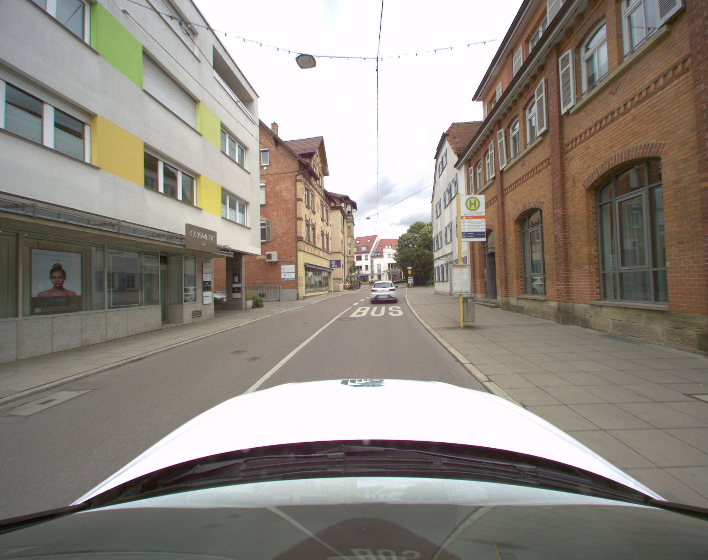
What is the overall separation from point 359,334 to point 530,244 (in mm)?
7224

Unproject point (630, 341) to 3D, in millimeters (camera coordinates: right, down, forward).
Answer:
(5565, 1284, 5428)

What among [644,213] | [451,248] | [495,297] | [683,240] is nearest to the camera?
[683,240]

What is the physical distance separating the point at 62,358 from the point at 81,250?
127 inches

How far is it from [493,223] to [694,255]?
26.0 feet

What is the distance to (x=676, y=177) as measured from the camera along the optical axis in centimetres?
479

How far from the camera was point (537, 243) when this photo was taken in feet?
32.4

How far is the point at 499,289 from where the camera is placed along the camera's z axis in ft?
38.5

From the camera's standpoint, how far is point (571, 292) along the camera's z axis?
742 cm

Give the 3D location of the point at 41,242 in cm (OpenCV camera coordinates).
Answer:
(-765, -85, 640)

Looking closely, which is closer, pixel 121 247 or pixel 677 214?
pixel 677 214

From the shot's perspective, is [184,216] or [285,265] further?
[285,265]

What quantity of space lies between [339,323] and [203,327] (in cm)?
470

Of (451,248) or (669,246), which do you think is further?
(451,248)

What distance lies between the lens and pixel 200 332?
8.33 metres

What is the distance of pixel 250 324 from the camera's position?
10127 millimetres

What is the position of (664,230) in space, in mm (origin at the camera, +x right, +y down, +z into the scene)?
(5756, -893, 4996)

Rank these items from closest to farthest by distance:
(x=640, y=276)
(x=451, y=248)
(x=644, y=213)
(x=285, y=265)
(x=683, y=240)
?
(x=683, y=240)
(x=644, y=213)
(x=640, y=276)
(x=451, y=248)
(x=285, y=265)

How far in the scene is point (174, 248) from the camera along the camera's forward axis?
331 inches

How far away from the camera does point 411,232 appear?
195 ft

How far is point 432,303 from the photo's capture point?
1487 centimetres

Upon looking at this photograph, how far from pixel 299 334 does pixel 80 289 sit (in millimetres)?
5656

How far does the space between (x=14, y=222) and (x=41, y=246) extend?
6.52ft
